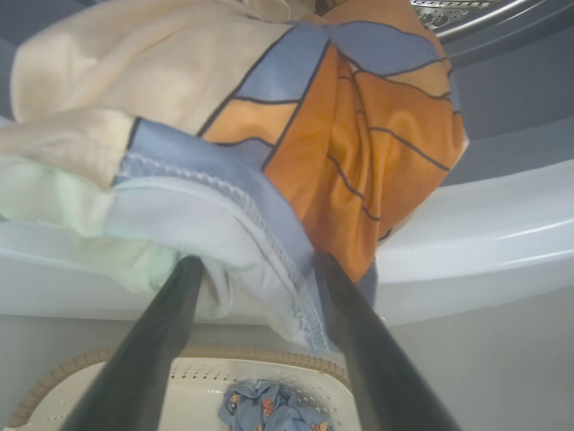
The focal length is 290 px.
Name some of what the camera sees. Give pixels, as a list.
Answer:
- cream-and-orange garment (303, 149)

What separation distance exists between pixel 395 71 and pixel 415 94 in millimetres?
11

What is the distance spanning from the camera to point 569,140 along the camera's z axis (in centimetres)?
11.2

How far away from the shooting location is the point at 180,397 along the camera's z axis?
1.046 feet

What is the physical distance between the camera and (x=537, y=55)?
122 millimetres

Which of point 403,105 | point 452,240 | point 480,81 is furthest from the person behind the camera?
point 452,240

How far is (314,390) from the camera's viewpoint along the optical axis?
297 millimetres

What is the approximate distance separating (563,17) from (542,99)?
4.1 cm

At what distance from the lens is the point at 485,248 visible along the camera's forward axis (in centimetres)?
18.5

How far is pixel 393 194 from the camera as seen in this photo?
0.11 metres

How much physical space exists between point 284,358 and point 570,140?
0.25 metres

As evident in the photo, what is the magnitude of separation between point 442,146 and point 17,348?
1.344ft

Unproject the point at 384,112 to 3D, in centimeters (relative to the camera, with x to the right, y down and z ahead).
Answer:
(3.3, -3.4, 9.8)

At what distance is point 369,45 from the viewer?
10.8cm

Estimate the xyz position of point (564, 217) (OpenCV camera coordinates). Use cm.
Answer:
(15.3, 0.1, 16.5)

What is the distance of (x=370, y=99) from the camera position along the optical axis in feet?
0.33

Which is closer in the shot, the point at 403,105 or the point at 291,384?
the point at 403,105

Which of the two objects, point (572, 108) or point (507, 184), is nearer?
point (572, 108)
